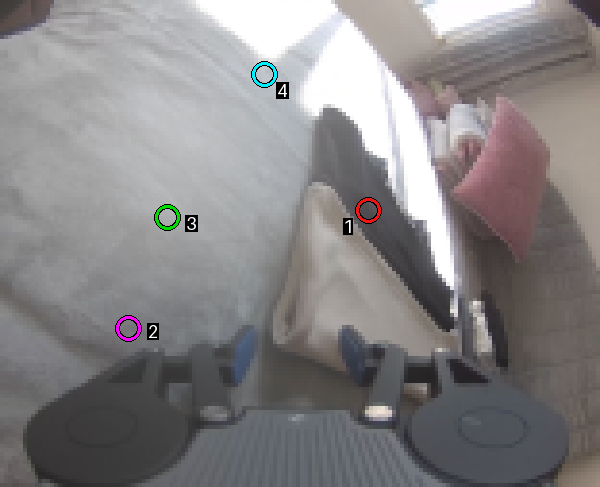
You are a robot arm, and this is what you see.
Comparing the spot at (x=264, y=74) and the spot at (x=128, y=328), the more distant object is the spot at (x=264, y=74).
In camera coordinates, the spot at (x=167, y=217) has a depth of thirteen centimetres.
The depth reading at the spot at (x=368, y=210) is twenty-seven centimetres.
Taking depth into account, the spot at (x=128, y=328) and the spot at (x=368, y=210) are twenty-four centimetres apart.
